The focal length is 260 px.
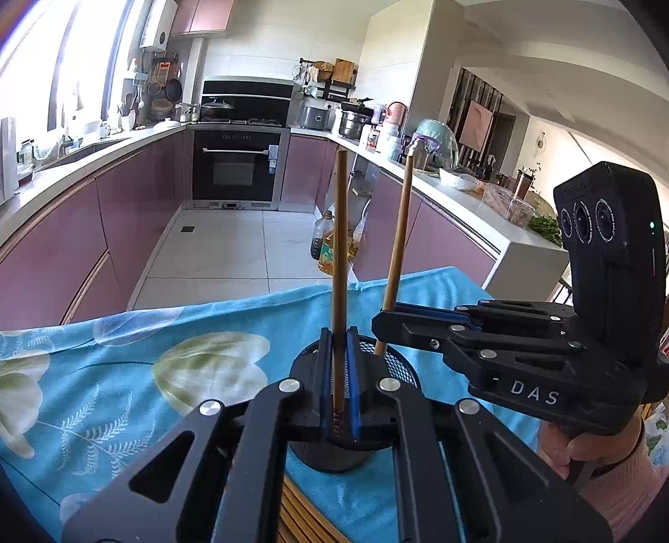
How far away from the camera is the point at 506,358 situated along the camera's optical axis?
80 mm

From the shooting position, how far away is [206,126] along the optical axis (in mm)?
1696

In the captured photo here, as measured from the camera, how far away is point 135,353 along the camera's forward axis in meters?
0.208

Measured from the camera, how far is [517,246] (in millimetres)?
577

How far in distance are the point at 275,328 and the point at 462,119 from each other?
3836mm

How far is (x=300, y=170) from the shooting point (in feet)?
7.139

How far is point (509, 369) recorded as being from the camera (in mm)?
73

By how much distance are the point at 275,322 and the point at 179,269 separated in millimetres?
1425

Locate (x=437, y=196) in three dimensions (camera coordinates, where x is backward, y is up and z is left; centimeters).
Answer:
(-82.0, 25.4, -35.0)

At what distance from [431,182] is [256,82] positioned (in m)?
2.102

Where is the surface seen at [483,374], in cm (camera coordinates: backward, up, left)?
(-7.9, -3.9, -5.5)

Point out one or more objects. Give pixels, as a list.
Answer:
- mesh cup [402,372]

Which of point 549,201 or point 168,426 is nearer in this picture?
point 168,426

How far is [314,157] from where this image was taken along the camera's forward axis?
6.999 feet

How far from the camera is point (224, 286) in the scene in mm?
1394

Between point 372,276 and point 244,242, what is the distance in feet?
3.307

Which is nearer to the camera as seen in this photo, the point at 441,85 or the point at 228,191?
the point at 441,85

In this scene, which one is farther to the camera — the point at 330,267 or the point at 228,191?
the point at 228,191
